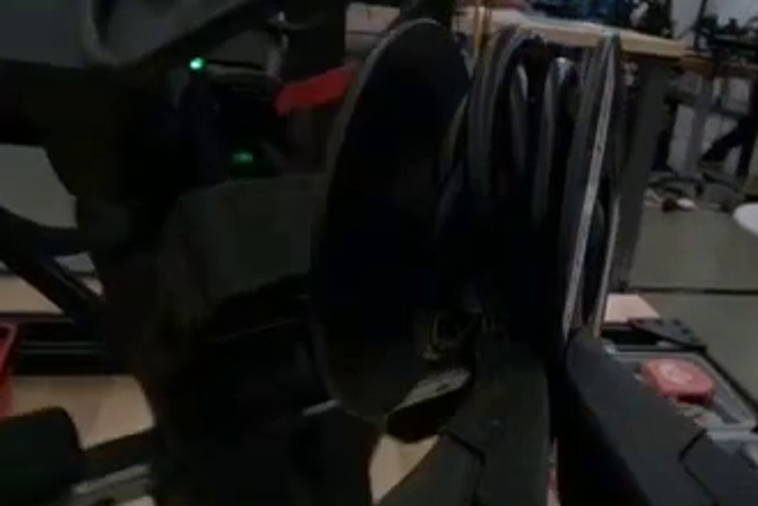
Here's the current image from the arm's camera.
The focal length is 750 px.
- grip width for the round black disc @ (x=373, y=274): 2cm.
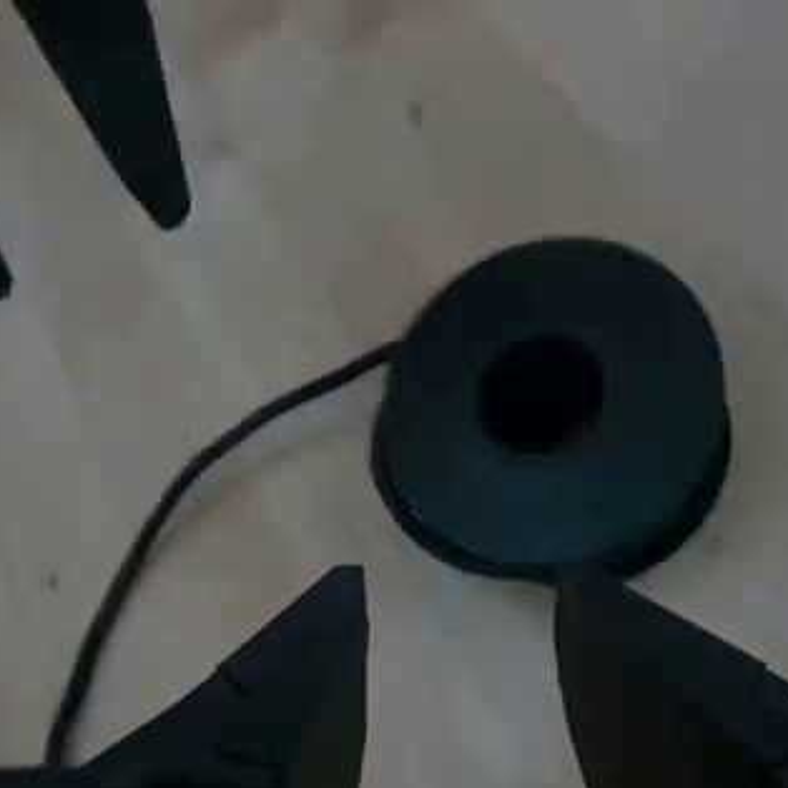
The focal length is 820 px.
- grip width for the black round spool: 7cm.
